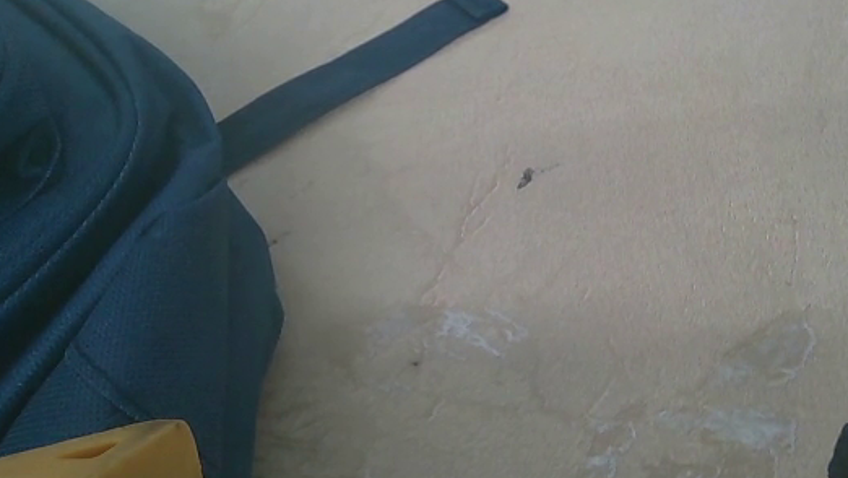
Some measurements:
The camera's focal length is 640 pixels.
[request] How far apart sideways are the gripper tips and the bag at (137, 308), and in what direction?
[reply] Left by 0.070 metres
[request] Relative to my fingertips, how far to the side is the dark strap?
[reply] Left by 0.092 metres
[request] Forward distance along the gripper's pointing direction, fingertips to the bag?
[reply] 0.028 metres
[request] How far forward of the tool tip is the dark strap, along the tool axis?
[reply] 0.152 metres
